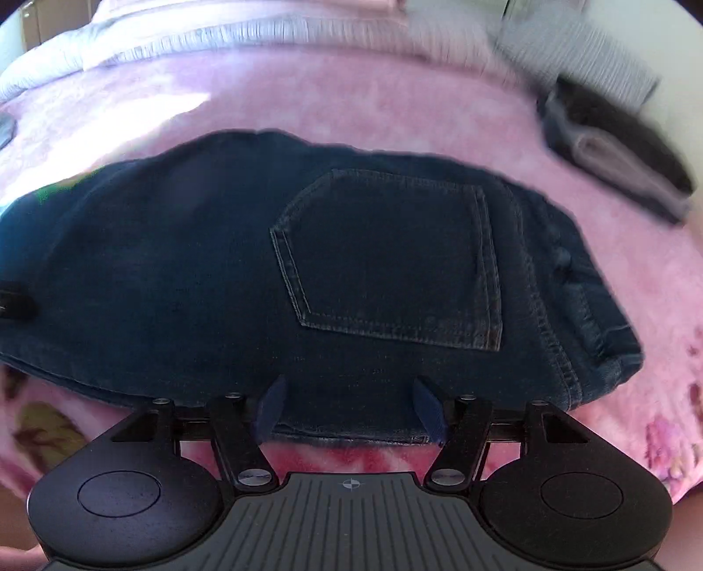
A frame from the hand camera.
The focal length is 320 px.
[request] What distance is the back pocket at column 387, row 259 from the camera at? Answer in mm. Roughly is fine. Say it as you would aloud.
[reply] one hundred sixty-four millimetres
[request] In this image, which is closer: the pants at column 308, row 272 or the pink blanket at column 352, row 97?
[reply] the pants
[request] distance camera the spot at column 239, row 154
Answer in mm. Roughly is fine. Say it as you would aloud.
[reply] two hundred eight millimetres
[request] How far into the scene is the spot at column 337, row 32, counting from the camera? Answer in mm. Roughly is fine. Say it as you would aloud.
[reply] five hundred twenty-four millimetres
[request] Please determine how far apart the back pocket at column 387, row 259 and the spot at column 594, row 234 are. Answer in mm. Roughly is fine. Say it as you would aloud.
[reply] three hundred fourteen millimetres
[request] Compared to the spot at column 375, row 238, how much farther from the lens is the spot at column 594, row 234? Answer in mm. Roughly is fine. Say it as you would aloud.
[reply] one hundred thirty-five millimetres
[request] what is distance of the spot at column 285, row 244 to the camera
Answer in mm. Roughly is fine. Say it as you would aloud.
[reply] one hundred sixty-four millimetres
[request] depth of the spot at column 152, row 116
Answer in mm. Roughly is fine. Say it as you would aloud.
[reply] three hundred thirty-seven millimetres
